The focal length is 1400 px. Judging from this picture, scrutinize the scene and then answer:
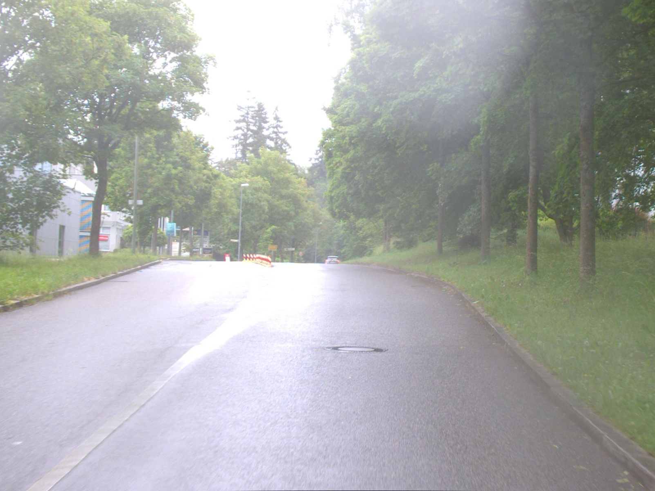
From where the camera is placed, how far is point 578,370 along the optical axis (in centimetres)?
1284

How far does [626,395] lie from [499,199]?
34077 millimetres

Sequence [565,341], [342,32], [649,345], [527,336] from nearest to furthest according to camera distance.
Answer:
[649,345]
[565,341]
[527,336]
[342,32]

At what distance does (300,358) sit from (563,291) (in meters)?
11.6

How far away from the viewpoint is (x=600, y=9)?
22.0 meters

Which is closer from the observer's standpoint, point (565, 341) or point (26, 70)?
point (565, 341)

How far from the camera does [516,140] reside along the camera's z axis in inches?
1696

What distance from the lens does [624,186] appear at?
2752cm

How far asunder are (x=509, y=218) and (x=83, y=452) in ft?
149

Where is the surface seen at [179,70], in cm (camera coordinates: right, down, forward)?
(-527, -621, 5006)

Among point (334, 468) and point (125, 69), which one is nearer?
point (334, 468)

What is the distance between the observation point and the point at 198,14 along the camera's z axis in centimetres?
5347

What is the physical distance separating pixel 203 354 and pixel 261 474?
7132 mm

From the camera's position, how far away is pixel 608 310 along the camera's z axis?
2118cm

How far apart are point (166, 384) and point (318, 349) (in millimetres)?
3719

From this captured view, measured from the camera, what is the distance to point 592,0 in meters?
22.2

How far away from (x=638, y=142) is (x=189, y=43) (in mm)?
23332

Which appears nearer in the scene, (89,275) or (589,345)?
(589,345)

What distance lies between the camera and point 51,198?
4065 cm

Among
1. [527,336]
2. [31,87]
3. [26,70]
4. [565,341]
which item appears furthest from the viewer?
[26,70]

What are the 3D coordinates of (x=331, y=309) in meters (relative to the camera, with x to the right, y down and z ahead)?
(0.06, 1.07, 23.76)

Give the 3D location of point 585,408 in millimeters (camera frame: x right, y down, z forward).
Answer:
(2041, 1281, 11087)

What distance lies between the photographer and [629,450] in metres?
9.07
